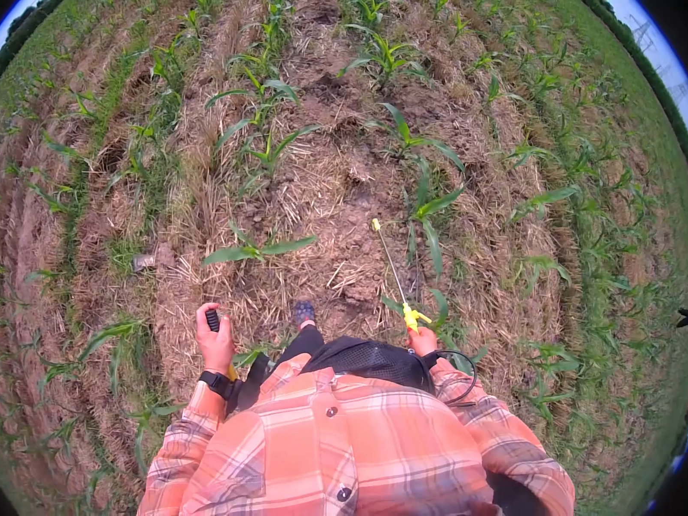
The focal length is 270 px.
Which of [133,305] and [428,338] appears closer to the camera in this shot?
[428,338]

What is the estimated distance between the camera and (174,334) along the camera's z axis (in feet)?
3.585

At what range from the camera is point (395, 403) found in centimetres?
23.4

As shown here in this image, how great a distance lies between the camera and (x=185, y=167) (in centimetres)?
120.4

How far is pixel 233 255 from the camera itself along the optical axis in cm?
98.9

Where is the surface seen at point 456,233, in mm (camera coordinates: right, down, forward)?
(592, -128, 1293)

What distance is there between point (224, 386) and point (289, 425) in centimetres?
25.3

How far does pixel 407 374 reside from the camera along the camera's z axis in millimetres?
364

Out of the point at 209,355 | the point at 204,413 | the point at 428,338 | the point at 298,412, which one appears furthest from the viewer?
the point at 428,338

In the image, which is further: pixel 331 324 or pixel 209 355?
pixel 331 324

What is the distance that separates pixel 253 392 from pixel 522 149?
5.634 feet

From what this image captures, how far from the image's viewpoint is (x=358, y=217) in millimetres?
1261

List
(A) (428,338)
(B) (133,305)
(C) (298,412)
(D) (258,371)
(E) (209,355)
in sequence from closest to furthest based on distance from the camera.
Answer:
(C) (298,412), (E) (209,355), (D) (258,371), (A) (428,338), (B) (133,305)

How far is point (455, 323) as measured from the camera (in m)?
1.230

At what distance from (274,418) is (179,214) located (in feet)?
4.199

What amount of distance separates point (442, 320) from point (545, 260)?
768 millimetres

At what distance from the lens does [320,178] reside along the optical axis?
52.07 inches

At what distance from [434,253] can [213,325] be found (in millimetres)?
856

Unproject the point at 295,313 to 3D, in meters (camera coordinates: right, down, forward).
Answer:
(-0.221, 0.258, 1.191)

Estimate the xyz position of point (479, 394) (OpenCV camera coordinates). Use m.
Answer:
(0.230, 0.224, 0.356)

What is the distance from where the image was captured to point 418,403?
0.235 m

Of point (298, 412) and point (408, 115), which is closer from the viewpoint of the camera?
point (298, 412)

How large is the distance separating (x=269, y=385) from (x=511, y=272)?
4.789ft
